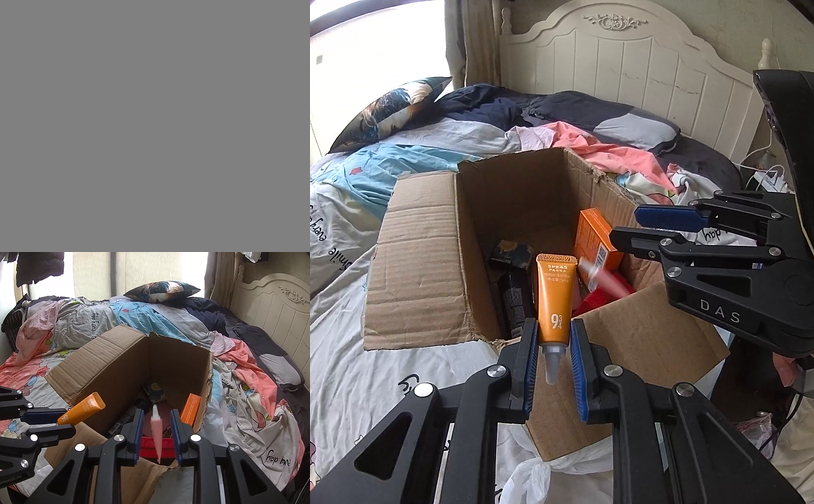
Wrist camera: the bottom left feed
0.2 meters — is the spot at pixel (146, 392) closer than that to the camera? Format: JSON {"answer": false}
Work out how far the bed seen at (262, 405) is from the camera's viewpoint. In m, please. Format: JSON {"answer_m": 0.275}
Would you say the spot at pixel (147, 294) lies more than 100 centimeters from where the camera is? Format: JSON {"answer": false}
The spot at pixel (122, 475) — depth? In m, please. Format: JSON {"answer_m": 0.098}
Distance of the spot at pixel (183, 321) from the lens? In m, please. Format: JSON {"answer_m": 0.574}
